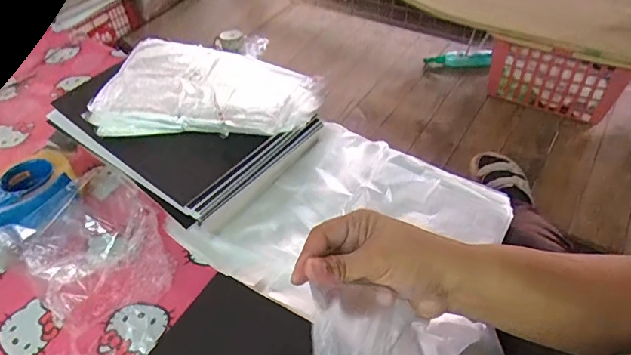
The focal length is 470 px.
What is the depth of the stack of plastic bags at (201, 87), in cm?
78.0
